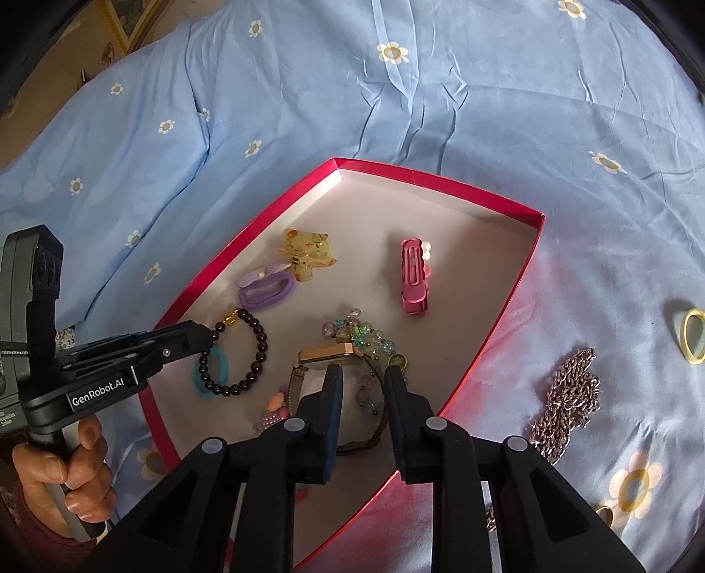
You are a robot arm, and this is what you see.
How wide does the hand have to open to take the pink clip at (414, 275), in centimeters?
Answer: 1.8 cm.
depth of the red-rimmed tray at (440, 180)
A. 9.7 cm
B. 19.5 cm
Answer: B.
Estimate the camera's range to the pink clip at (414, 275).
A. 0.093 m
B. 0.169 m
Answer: B.
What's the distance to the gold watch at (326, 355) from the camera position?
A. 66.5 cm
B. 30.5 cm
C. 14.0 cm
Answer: C.
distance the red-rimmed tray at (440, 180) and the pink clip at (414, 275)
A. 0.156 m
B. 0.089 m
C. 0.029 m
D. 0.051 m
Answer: B.
